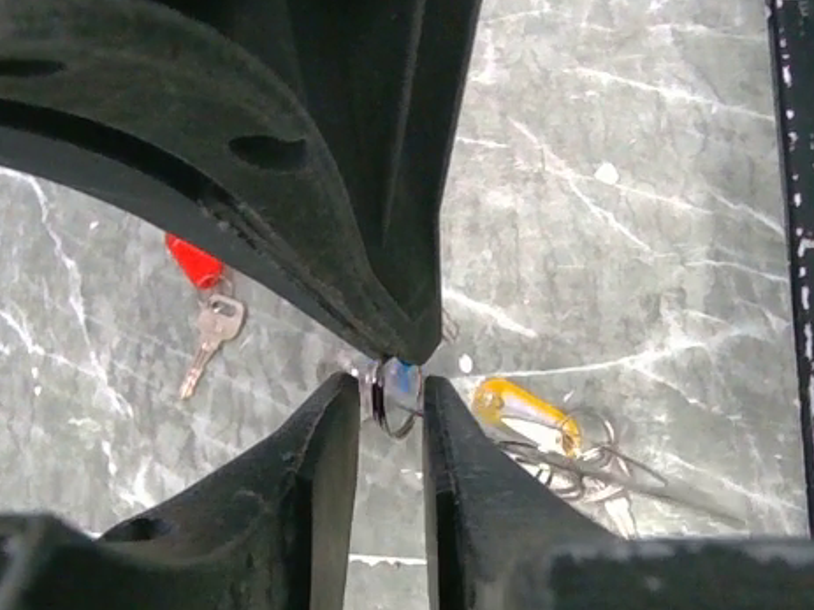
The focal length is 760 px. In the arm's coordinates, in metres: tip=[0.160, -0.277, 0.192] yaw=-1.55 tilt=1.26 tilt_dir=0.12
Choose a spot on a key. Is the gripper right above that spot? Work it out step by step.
Key: at (222, 312)
Going straight down, the gripper lands at: (389, 387)
Error right in the picture ≈ -0.147 m
Error up in the picture ≈ 0.088 m
Picture right, in the arm's axes = (cos(yaw), sin(yaw)) = (cos(-1.55), sin(-1.55)) = (0.021, -1.000)
Picture up, in the arm's axes = (-sin(yaw), cos(yaw)) = (1.000, 0.021)
Move = error right · picture right + error up · picture up = -0.147 · (0.021, -1.000) + 0.088 · (1.000, 0.021) = (0.085, 0.149) m
Target = tip + move = (0.160, -0.277) + (0.085, 0.149) = (0.245, -0.128) m
Length of the move = √(0.085² + 0.149²) = 0.172 m
Lined up (within 0.02 m)? 0.172 ≥ 0.02, so no
